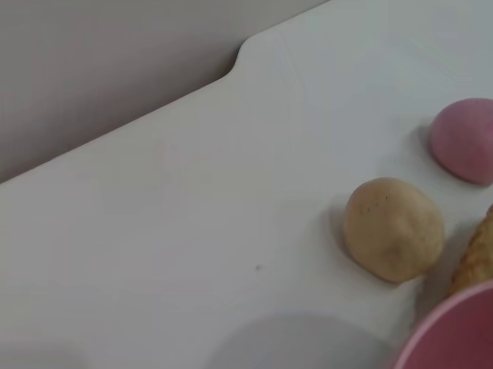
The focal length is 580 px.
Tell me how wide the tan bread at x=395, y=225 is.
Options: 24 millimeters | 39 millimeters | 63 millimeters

63 millimeters

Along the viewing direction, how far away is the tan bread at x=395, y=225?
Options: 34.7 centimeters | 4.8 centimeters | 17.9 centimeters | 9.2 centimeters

34.7 centimeters

